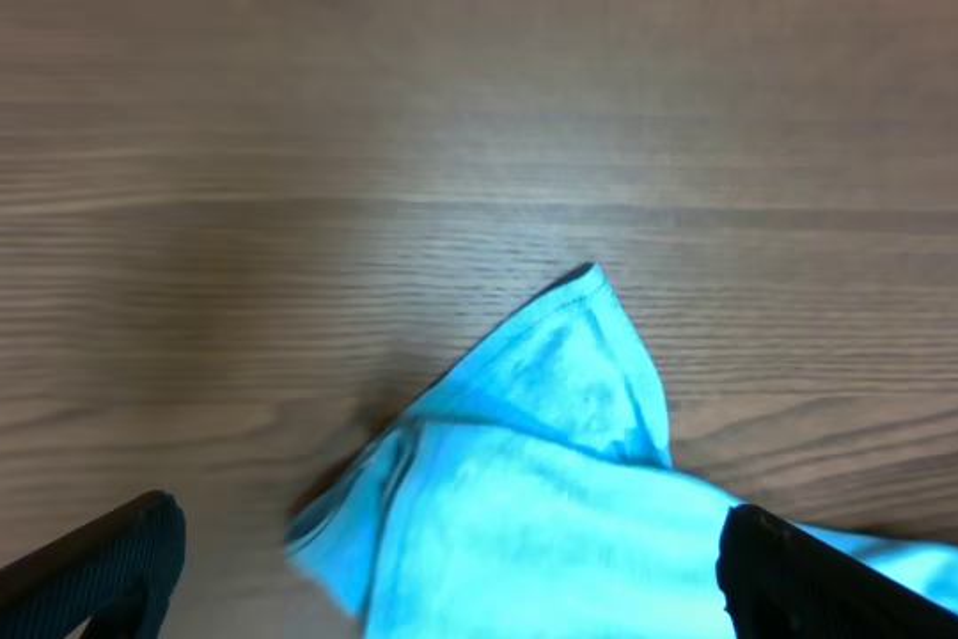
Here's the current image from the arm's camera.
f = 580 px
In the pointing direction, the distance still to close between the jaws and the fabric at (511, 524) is 13.1 cm.
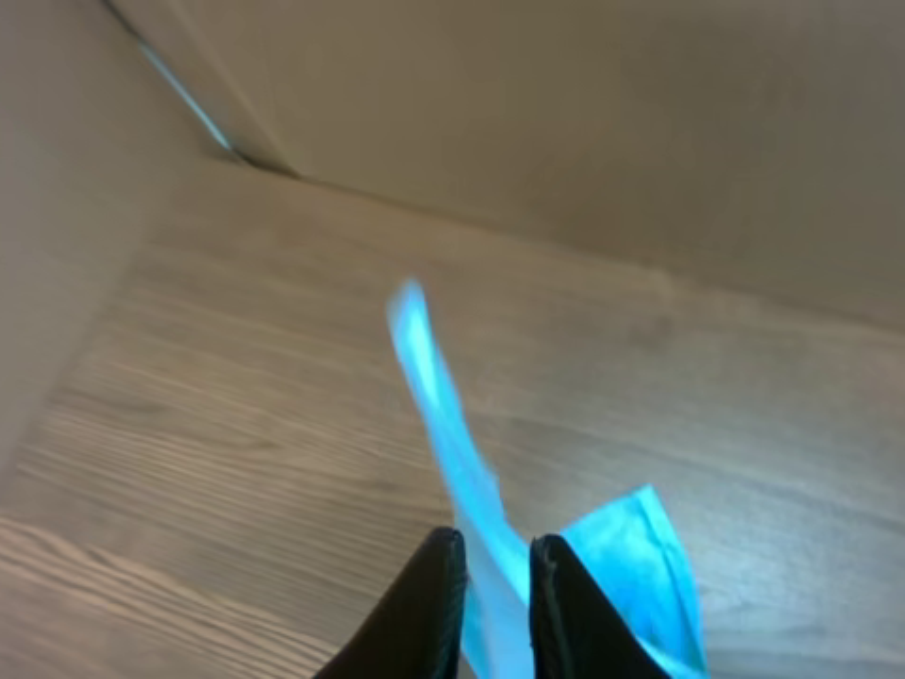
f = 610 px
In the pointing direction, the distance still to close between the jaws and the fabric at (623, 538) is 28.6 cm.
